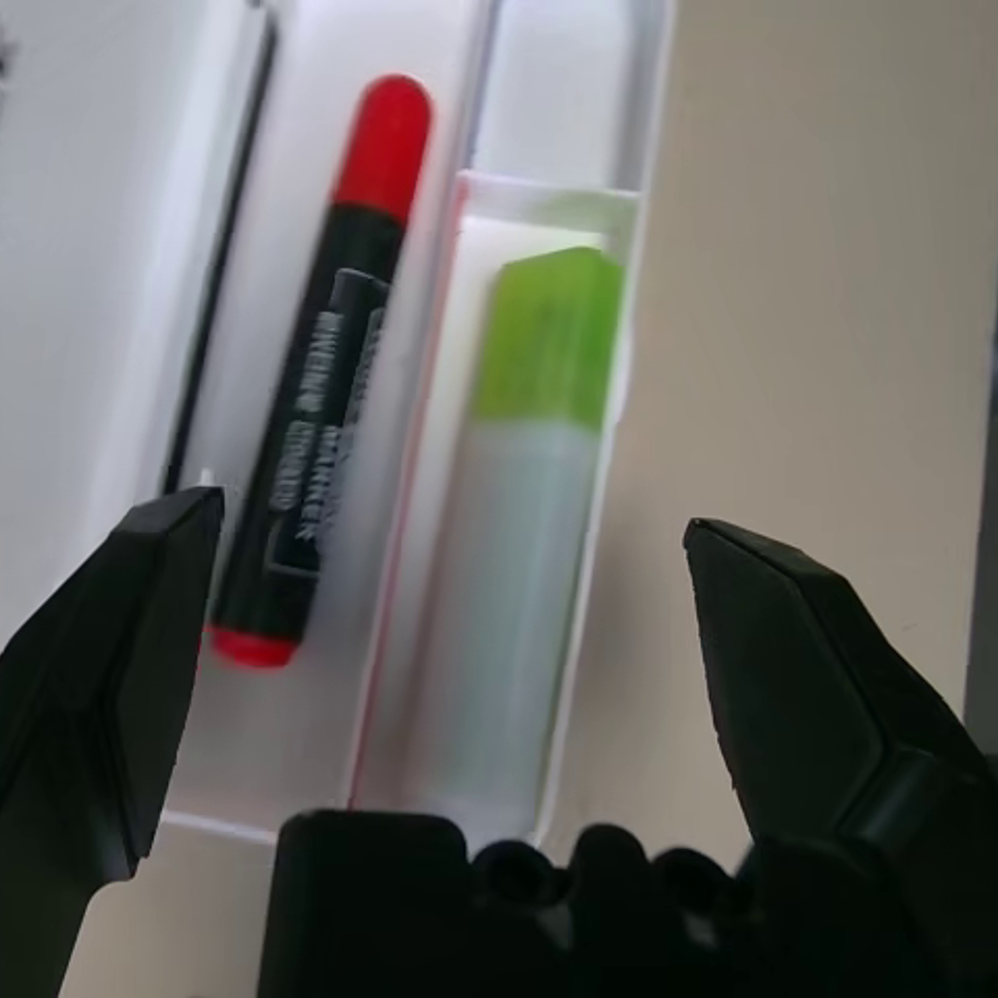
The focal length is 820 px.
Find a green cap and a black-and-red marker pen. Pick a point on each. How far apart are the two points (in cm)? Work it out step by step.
Green cap: at (547, 364), depth ≈ 15.5 cm
Black-and-red marker pen: at (265, 597), depth ≈ 15.5 cm
Offset across the image ≈ 6.9 cm
Depth offset = 15.5 - 15.5 = 0.0 cm
Distance = √(offset across the image² + depth offset²) = √(6.9² + 0.0²) = 6.9 cm
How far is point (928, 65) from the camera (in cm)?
17.3
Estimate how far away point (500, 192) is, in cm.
17.3
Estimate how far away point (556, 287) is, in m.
0.159
